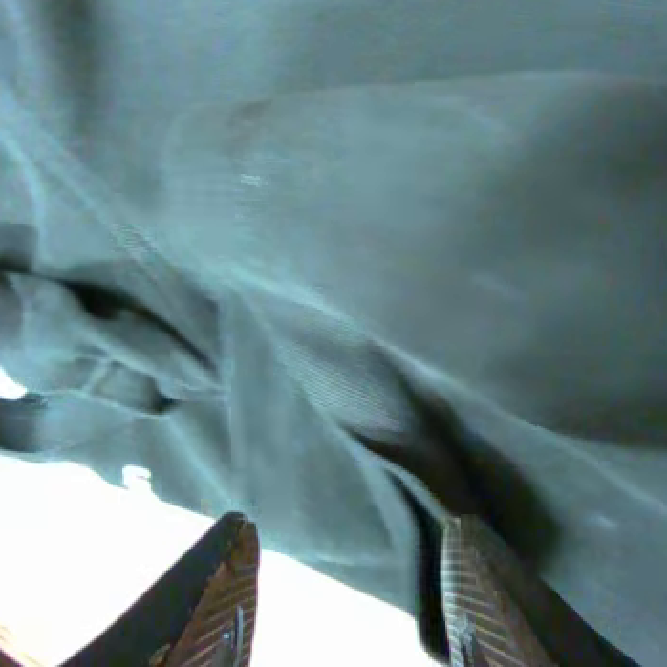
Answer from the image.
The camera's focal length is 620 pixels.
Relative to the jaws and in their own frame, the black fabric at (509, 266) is 37 millimeters right, 23 millimeters up and 64 millimeters forward.
